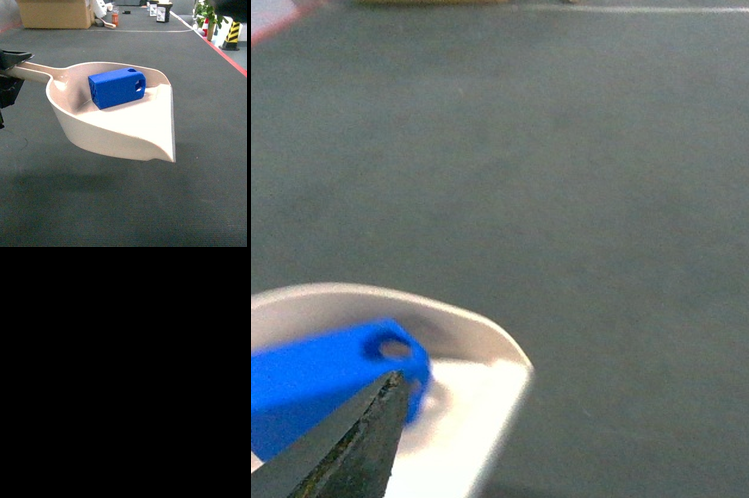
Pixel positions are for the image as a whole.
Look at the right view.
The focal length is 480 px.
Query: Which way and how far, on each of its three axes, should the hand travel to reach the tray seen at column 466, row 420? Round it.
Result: 2 inches to the left, 5 inches down and 4 inches forward
